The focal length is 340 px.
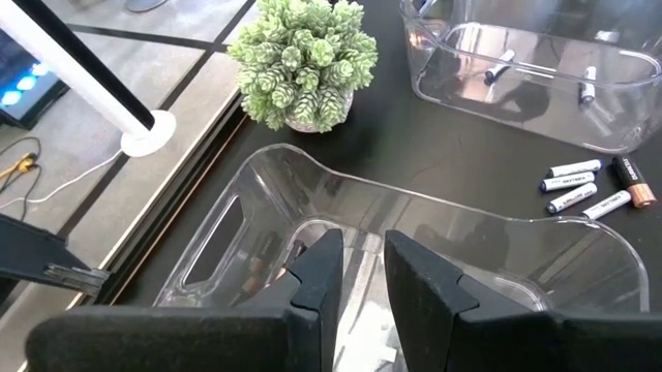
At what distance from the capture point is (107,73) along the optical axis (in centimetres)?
146.9

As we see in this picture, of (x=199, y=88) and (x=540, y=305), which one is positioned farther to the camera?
(x=199, y=88)

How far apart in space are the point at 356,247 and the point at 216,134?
0.740ft

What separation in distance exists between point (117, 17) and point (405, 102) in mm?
3107

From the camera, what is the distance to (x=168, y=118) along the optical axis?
1776 mm

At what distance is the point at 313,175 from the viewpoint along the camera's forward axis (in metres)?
0.26

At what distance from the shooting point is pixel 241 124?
42.8 centimetres

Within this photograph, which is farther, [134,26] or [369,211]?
[134,26]

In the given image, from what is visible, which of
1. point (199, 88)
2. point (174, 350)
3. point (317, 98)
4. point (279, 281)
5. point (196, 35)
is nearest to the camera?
point (174, 350)

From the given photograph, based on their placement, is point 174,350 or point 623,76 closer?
point 174,350

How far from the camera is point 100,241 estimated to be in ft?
4.83

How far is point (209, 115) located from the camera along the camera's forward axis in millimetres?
1733

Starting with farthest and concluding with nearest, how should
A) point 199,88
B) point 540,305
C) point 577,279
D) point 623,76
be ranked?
point 199,88 → point 623,76 → point 540,305 → point 577,279

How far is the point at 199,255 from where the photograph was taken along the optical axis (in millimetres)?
230

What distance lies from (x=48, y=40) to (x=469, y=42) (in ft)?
5.01

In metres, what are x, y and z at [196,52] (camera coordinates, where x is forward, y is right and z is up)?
(2.083, -0.863, 0.858)

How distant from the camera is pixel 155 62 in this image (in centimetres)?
212.9

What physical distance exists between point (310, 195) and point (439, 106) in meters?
0.19

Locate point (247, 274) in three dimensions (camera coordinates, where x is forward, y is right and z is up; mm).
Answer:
(292, -75, -75)

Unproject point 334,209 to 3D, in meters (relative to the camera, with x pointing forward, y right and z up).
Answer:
(0.295, 0.001, -0.018)

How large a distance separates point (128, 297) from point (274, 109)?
24.2cm

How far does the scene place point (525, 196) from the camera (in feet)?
0.99

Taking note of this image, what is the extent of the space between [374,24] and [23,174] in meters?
2.25
